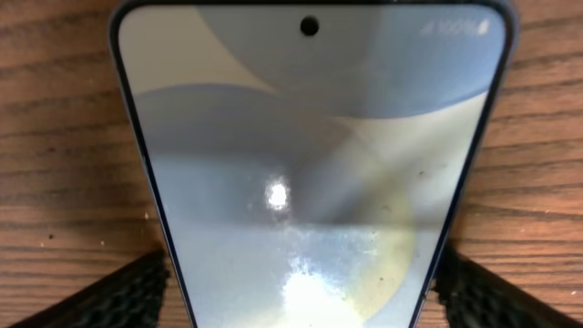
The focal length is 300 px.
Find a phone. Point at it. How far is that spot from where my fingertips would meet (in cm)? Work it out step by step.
Where the fingertips would meet: pixel (289, 269), depth: about 9.5 cm
Phone: pixel (308, 104), depth: about 6.4 cm
Ahead = object depth - fingertip depth = 6.4 - 9.5 = -3.1 cm
Right of the fingertips: about 0.4 cm
Down from the fingertips: about -4.7 cm
Straight-line distance = sqrt(ahead^2 + right^2 + down^2) = sqrt((-3.1)^2 + 0.4^2 + (-4.7)^2) = 5.6 cm
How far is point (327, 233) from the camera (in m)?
0.082
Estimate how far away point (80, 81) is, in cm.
6.6
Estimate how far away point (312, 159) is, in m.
0.071
